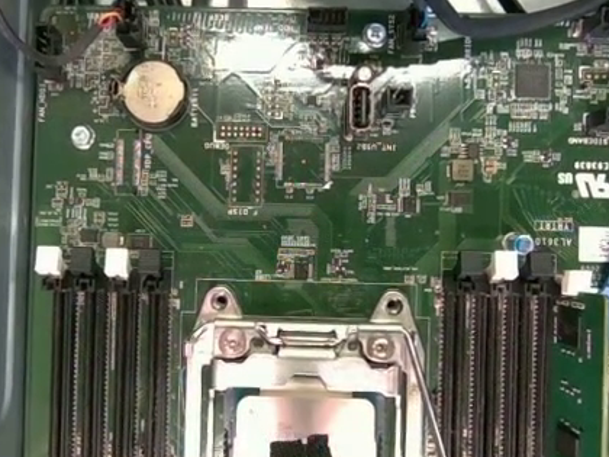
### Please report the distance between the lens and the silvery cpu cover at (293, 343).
0.179m

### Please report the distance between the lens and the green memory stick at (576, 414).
0.168m

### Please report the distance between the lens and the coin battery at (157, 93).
0.179m

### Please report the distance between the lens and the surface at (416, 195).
0.189m

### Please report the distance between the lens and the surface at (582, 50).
0.193m

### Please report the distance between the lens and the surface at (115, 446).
0.179m

